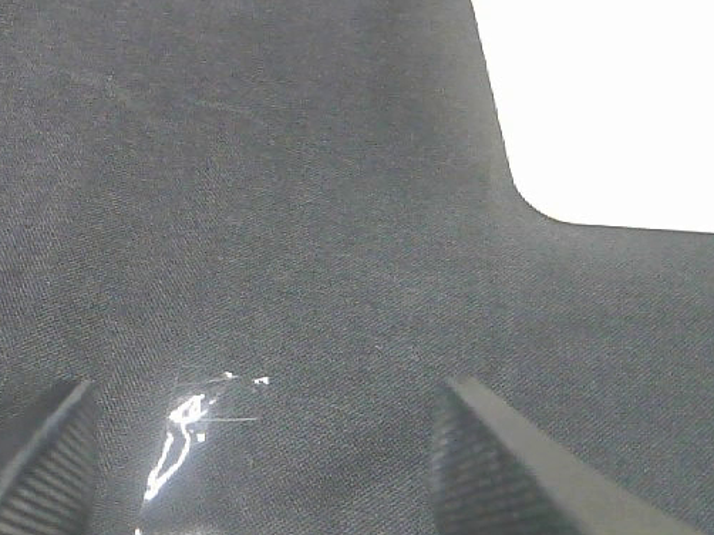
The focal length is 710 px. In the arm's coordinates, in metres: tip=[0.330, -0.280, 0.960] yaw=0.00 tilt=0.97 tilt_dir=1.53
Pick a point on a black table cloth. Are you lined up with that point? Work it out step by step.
Black table cloth: at (236, 142)
Spot straight below the gripper: below the picture
Error right in the picture ≈ 0.004 m
Error up in the picture ≈ 0.260 m
Picture right, in the arm's axes = (cos(yaw), sin(yaw)) = (cos(0.00), sin(0.00)) = (1.000, 0.000)
Picture up, in the arm's axes = (-sin(yaw), cos(yaw)) = (0.000, 1.000)
Move = error right × picture right + error up × picture up = 0.004 × (1.000, 0.000) + 0.260 × (0.000, 1.000) = (0.004, 0.260) m
New position = tip + move = (0.330, -0.280) + (0.004, 0.260) = (0.334, -0.020) m
Length of the move = √(0.004² + 0.260²) = 0.260 m
Lined up (within 0.02 m)? 0.260 ≥ 0.02, so no
